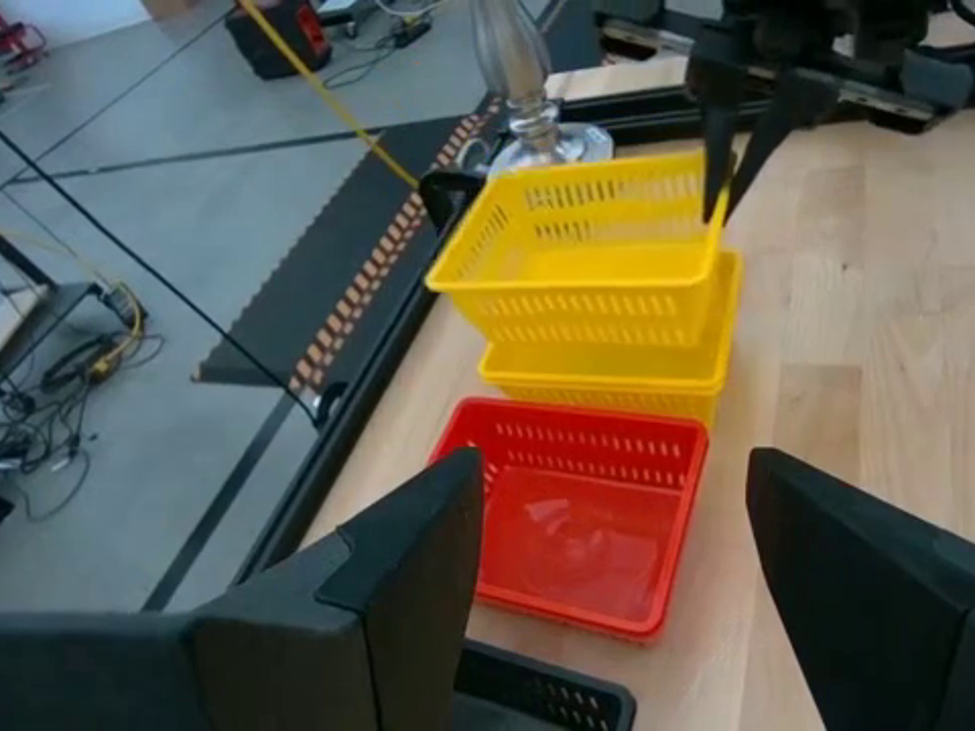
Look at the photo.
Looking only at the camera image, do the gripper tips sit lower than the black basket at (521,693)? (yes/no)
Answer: No
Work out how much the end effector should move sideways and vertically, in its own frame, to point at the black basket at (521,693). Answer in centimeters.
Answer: Left 2.7cm, down 18.9cm
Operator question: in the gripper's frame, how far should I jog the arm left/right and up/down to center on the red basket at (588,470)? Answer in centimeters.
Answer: Right 0.8cm, down 13.6cm
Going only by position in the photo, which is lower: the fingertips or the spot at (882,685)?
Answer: The spot at (882,685)
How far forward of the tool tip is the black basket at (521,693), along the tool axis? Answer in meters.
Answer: 0.139m
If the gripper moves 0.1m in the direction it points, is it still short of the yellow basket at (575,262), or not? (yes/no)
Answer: Yes
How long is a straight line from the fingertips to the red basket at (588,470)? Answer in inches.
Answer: 11.4in
